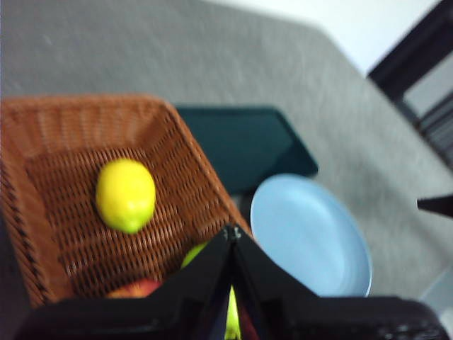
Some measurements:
Which of the gripper's sides, left or right, faces away from the lemon at (126, 195) from the wrist camera's view?
Answer:
right
The lemon at (126, 195) lands on which side, left or right, if the image is flipped top-to-bottom?
Answer:
left
Is there more horizontal room between the basket at (42, 135) and the left edge of the photo than between it and the right edge?
Answer:
no
To retreat from the basket at (42, 135), should a gripper at the image's centre head right or left in the picture?
Answer:
right
